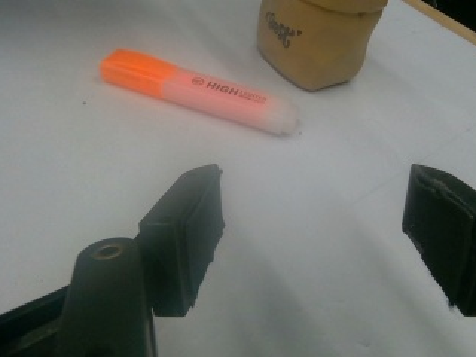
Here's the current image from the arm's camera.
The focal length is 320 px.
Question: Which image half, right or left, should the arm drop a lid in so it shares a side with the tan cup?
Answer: right

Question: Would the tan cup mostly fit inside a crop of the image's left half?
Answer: no

